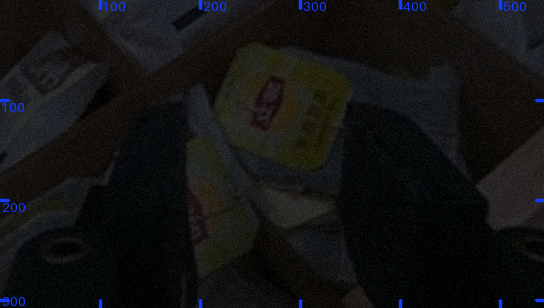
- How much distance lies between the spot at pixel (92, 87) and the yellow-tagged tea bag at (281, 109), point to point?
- 53 millimetres
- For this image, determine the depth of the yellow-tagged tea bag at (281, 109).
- 156 millimetres
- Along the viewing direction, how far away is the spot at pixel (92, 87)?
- 163 millimetres
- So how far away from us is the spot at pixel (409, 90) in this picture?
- 155 millimetres
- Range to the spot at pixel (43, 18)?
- 193 millimetres
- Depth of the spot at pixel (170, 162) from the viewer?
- 79 millimetres
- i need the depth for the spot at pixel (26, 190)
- 139 millimetres
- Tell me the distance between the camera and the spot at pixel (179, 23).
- 151 millimetres
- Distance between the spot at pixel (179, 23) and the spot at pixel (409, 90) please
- 61 millimetres
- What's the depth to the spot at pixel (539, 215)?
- 132 millimetres
